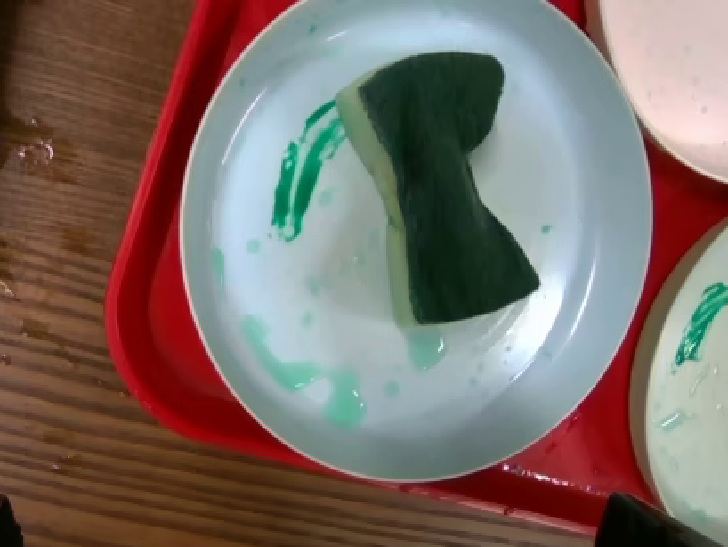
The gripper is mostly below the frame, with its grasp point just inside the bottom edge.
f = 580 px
The lateral and vertical move bringing the gripper in line with the green sponge at (419, 107) is 36 mm to the right and 52 mm up.
The horizontal offset in the image from the tool tip to the white plate at (429, 401) is 49 mm to the right.
The camera sees the green sponge at (419, 107) at a depth of 189 mm.
The forward offset of the white plate at (429, 401) from the gripper's fingertips along the gripper's axis is 129 mm.
